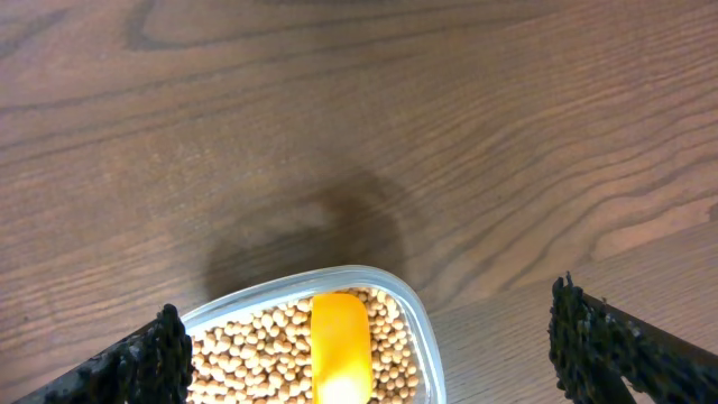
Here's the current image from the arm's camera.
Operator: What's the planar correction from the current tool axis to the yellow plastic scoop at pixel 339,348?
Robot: left 0.9 centimetres, then down 7.6 centimetres
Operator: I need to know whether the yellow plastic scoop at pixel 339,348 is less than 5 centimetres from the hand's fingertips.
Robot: no
